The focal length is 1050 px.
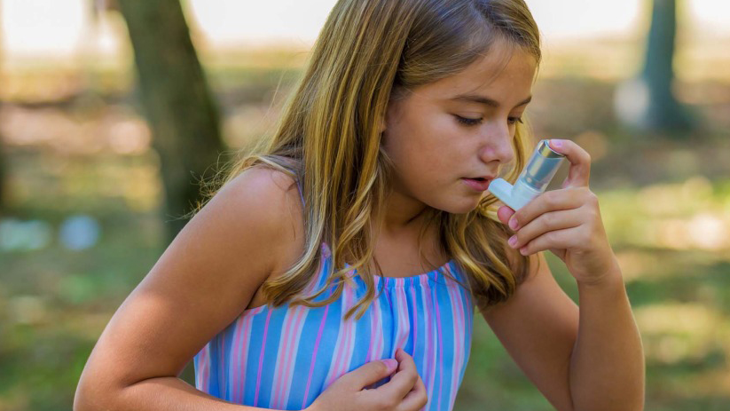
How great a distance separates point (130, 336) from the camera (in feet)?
5.09

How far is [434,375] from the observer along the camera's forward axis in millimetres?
1734

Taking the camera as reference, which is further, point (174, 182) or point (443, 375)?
point (174, 182)

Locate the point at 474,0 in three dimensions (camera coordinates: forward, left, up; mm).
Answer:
(1643, -171, 320)

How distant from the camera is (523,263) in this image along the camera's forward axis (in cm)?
184

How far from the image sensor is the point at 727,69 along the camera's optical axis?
12.8 metres

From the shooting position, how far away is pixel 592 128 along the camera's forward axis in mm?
9958

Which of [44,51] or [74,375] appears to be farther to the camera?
[44,51]

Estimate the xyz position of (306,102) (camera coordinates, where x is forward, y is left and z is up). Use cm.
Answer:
(174, 10, 17)

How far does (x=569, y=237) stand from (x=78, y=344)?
4071 millimetres

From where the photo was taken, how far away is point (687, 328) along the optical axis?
17.2 feet

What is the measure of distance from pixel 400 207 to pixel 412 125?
0.58ft

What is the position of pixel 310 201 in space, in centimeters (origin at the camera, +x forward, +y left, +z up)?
(164, 9, 1)

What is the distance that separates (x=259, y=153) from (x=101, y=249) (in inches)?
209

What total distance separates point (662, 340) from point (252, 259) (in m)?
3.91

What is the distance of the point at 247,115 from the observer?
1038 cm

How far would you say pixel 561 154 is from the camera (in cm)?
162

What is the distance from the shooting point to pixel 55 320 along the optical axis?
220 inches

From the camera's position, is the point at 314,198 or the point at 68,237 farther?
the point at 68,237

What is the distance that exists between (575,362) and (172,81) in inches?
70.3

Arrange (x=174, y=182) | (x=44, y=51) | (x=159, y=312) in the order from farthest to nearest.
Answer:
1. (x=44, y=51)
2. (x=174, y=182)
3. (x=159, y=312)

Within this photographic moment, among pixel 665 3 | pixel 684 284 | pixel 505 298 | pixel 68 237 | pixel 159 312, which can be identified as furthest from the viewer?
pixel 665 3

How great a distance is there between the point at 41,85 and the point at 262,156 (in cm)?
1058
